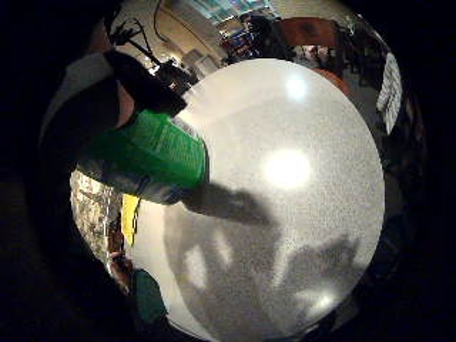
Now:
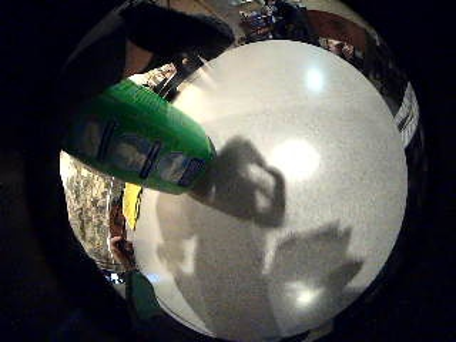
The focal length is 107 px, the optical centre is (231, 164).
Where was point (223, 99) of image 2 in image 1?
[208, 118]
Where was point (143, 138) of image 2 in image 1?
moved
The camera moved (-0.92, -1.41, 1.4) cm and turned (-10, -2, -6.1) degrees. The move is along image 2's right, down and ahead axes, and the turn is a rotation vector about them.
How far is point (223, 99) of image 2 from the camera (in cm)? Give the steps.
Same point in image 1: (208, 118)
Lens distortion: too large to triangulate
Estimated depth ≈ 12.2 cm
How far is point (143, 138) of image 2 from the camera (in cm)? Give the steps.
Same point in image 1: it moved, so can't triangulate
Estimated depth ≈ 4.0 cm
